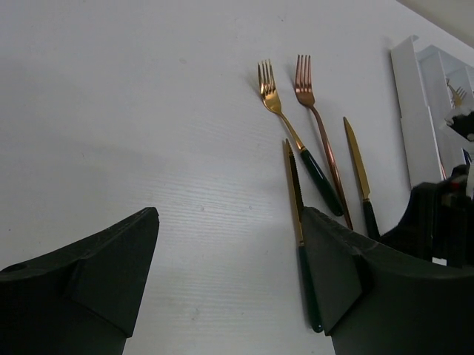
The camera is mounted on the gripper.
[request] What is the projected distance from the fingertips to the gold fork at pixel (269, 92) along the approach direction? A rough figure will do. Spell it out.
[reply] twenty centimetres
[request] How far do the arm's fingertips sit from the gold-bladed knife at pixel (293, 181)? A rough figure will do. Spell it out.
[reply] seventeen centimetres
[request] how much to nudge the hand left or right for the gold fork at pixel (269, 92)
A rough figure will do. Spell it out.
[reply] right four centimetres
